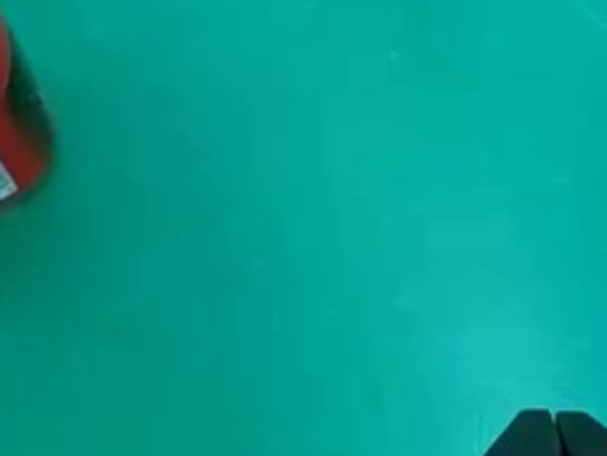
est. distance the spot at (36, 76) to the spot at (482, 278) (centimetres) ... 20
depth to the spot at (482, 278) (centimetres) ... 31
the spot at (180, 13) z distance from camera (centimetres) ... 38
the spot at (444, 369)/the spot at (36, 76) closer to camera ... spot at (444, 369)
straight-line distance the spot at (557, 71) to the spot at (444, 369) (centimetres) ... 15
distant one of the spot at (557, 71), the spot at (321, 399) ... spot at (557, 71)
